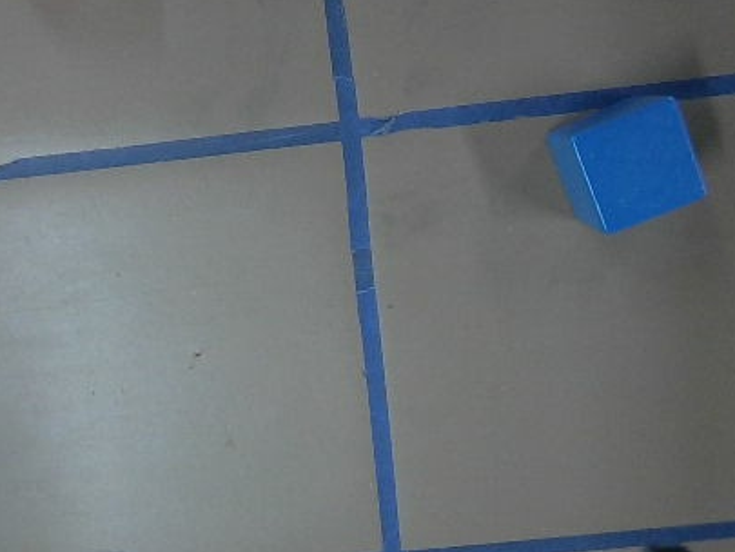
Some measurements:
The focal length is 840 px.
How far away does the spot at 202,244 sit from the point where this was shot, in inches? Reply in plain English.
The spot at 202,244 is at a depth of 17.2 inches.
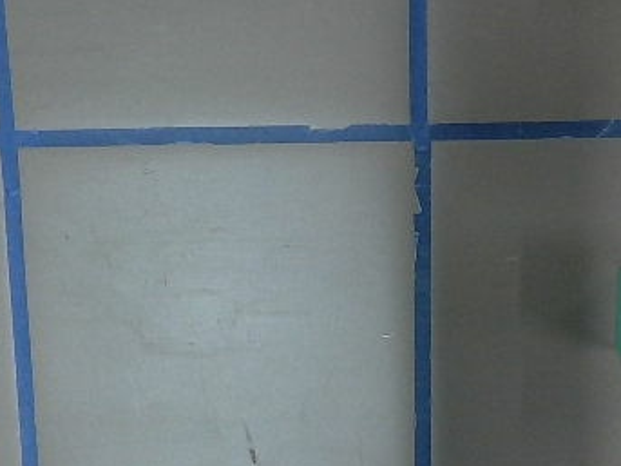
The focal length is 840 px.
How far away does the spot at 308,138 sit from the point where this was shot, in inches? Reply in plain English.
The spot at 308,138 is at a depth of 18.7 inches.
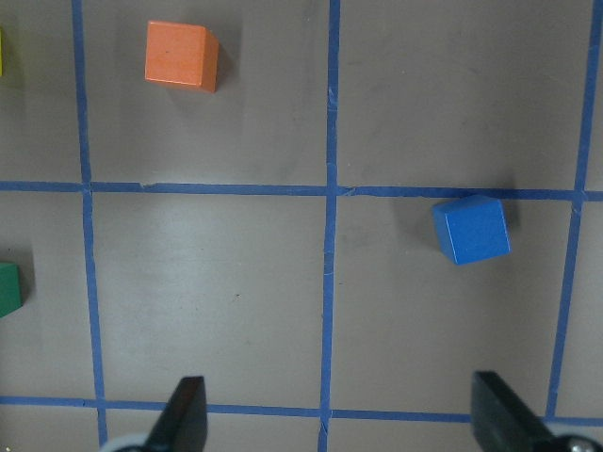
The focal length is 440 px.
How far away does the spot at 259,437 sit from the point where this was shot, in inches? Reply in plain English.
The spot at 259,437 is at a depth of 18.8 inches.
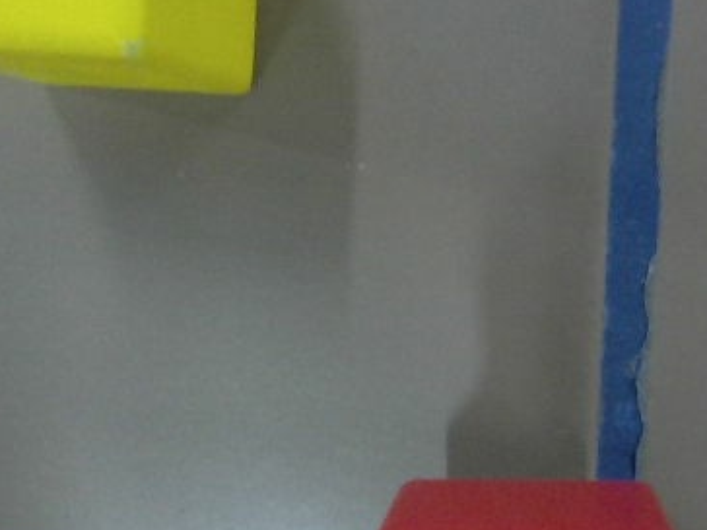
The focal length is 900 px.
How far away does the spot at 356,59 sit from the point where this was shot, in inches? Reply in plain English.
The spot at 356,59 is at a depth of 7.3 inches.
